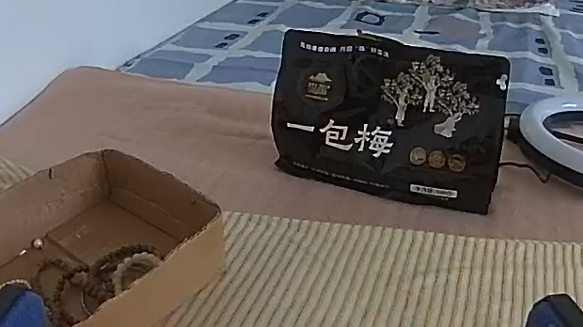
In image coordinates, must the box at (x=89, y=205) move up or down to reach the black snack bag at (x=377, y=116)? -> up
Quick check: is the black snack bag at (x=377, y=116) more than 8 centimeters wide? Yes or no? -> yes
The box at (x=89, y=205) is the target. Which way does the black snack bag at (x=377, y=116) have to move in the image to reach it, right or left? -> left
